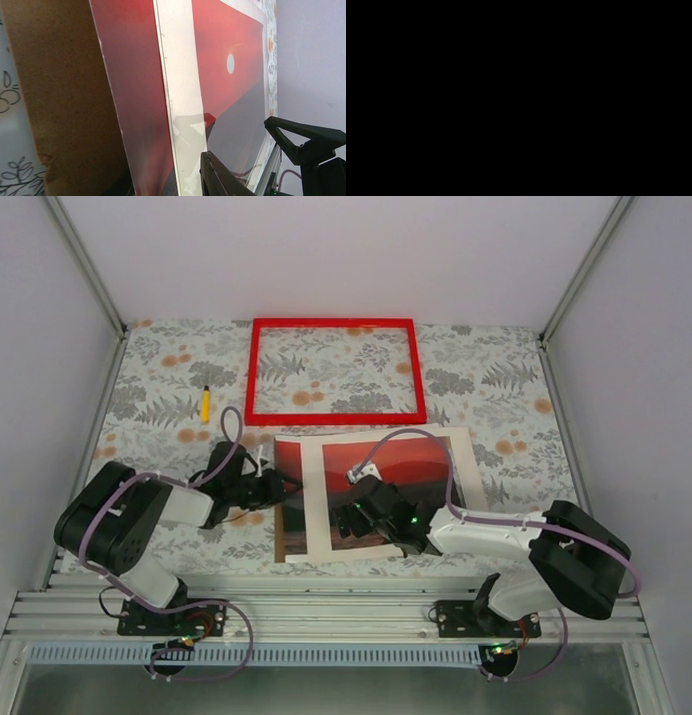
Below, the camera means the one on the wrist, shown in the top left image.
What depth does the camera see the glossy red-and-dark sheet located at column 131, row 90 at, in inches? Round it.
4 inches.
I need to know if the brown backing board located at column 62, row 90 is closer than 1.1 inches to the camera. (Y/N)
N.
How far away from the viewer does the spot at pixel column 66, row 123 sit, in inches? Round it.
3 inches.
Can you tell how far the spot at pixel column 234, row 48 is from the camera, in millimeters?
231 millimeters.
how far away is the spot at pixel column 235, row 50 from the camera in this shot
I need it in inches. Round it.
9 inches.
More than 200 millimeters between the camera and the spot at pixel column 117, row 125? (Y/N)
N.
